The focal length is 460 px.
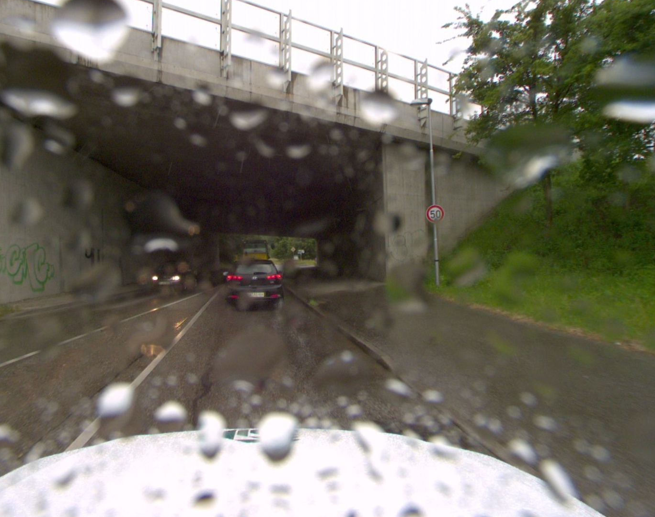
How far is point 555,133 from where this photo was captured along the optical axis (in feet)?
56.1

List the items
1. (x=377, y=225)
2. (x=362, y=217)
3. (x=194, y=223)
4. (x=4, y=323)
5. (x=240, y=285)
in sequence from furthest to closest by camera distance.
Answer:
(x=194, y=223) → (x=362, y=217) → (x=377, y=225) → (x=240, y=285) → (x=4, y=323)

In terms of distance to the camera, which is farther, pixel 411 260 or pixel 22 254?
pixel 411 260

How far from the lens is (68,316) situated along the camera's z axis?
1125 centimetres

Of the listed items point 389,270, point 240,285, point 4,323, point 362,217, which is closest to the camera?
point 4,323

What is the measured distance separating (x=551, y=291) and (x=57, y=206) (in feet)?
57.7

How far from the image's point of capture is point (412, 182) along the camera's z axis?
23.2 metres

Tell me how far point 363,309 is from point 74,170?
1518cm

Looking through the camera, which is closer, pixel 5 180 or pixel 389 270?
pixel 5 180

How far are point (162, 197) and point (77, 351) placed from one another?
33.9 m

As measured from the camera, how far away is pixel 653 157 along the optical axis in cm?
1597

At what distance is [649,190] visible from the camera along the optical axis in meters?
23.5

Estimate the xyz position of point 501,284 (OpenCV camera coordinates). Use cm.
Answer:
(479, 72, 1421)

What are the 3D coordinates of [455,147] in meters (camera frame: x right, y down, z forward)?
(6.03, -5.37, 23.97)

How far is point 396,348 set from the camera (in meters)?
7.05

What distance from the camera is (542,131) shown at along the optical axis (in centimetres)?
1724

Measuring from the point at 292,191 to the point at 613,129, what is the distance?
2032cm

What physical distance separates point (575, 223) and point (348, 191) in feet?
51.3

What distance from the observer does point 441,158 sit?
2446 centimetres

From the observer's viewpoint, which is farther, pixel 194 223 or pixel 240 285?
pixel 194 223

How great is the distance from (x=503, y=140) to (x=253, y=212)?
30454 millimetres

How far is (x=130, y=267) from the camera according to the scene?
1038 inches

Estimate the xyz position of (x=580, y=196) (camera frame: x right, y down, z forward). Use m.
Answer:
(11.48, -2.84, 23.84)
